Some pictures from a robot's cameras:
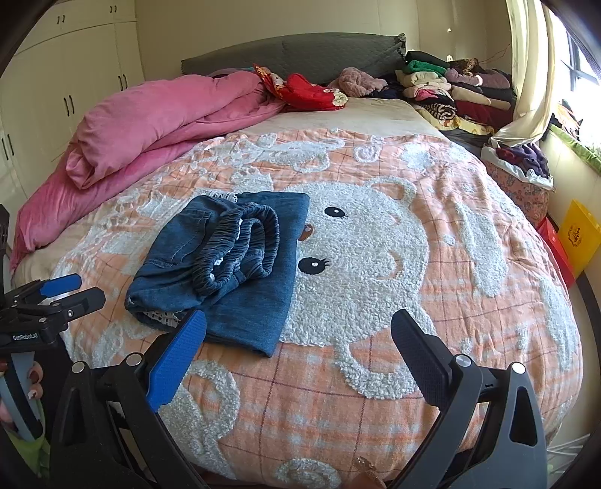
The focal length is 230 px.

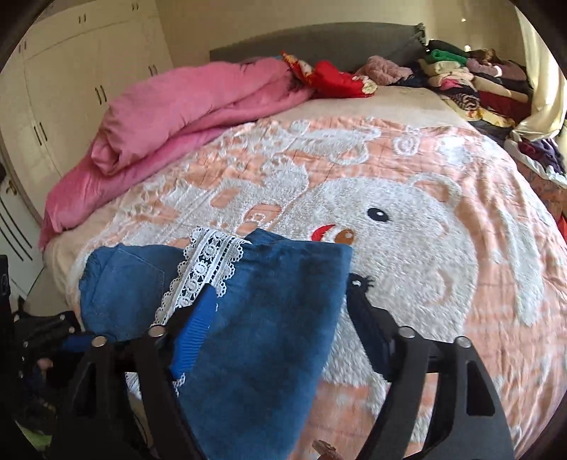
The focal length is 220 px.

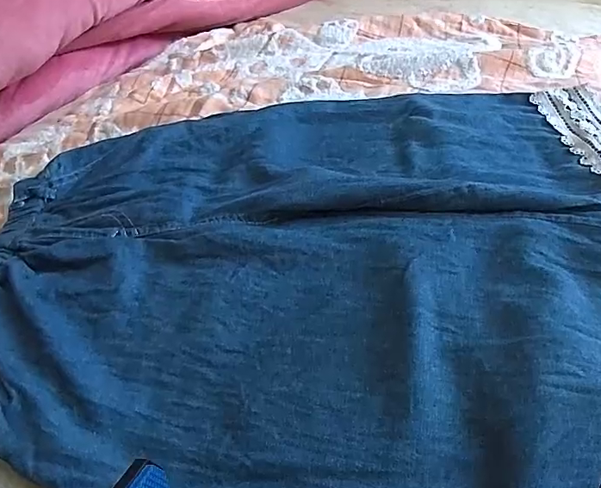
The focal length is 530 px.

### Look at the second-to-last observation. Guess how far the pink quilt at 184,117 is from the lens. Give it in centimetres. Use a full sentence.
Along the camera's viewing axis, the pink quilt at 184,117 is 51 cm out.

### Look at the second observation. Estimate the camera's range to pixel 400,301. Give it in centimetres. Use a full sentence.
Relative to the camera, pixel 400,301 sits at a depth of 17 cm.

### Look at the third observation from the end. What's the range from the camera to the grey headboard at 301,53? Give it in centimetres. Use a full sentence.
The grey headboard at 301,53 sits 148 cm from the camera.

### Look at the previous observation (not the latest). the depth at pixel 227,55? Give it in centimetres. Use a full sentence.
Pixel 227,55 is at a depth of 169 cm.

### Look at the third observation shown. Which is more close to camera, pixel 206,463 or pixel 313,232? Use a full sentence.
Between pixel 206,463 and pixel 313,232, the one that comes first in depth is pixel 206,463.

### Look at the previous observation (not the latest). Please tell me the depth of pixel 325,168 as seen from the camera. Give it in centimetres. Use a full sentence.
From the lens, pixel 325,168 is about 36 cm away.

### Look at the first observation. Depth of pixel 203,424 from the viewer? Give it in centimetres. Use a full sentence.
The distance from the camera to pixel 203,424 comes out to 15 cm.

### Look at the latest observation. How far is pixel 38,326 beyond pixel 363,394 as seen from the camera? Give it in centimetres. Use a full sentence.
The offset in depth of pixel 38,326 relative to pixel 363,394 is 5 cm.

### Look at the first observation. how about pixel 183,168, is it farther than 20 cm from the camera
Yes

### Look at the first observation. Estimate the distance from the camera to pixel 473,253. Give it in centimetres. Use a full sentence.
Pixel 473,253 appears at a camera distance of 24 cm.

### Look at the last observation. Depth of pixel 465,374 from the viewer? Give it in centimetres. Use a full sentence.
Pixel 465,374 is at a depth of 22 cm.

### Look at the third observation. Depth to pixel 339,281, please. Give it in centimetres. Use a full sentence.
The distance from the camera to pixel 339,281 is 27 cm.

